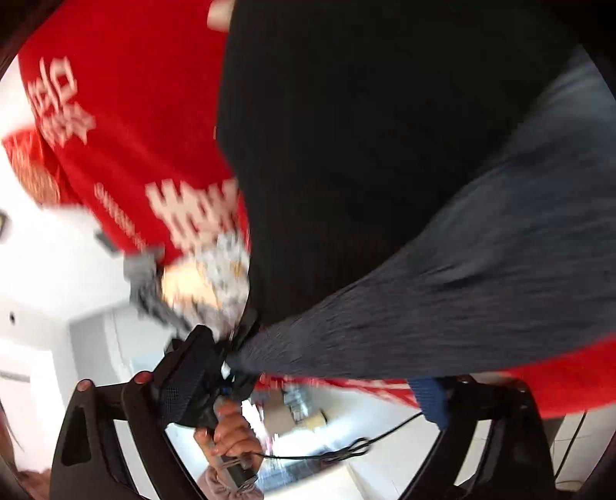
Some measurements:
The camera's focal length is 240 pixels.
Query: Quick sanity check: the surface at (174, 263) more than 200 centimetres out from the camera? (Y/N)
Result: N.
Query: Between the surface at (159, 267) and the surface at (119, 248), which is nearer the lens?
Result: The surface at (119, 248).
Query: How far into the scene is the surface at (130, 228), counting from the camera? (in cm) Roughly is fine. Don't use digits.
Result: Sixty-seven centimetres.
Query: What's the range from the camera to the surface at (221, 251)? (in cm) Roughly is fine. Don't use digits.
Result: Seventy-seven centimetres.
Query: I need to know which of the surface at (281, 425) and the surface at (128, 321) is farther from the camera.
Result: The surface at (281, 425).
